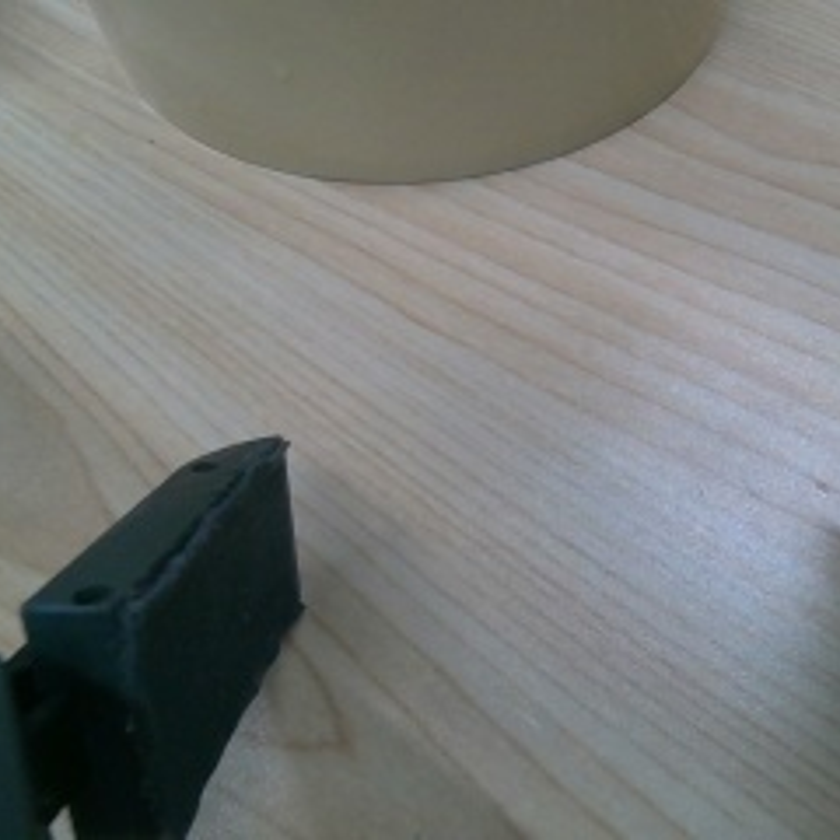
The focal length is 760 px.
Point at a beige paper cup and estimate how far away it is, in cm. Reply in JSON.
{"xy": [393, 92], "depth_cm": 11.9}
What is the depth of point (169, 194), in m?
0.134
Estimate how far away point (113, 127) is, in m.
0.143
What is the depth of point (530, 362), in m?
0.118
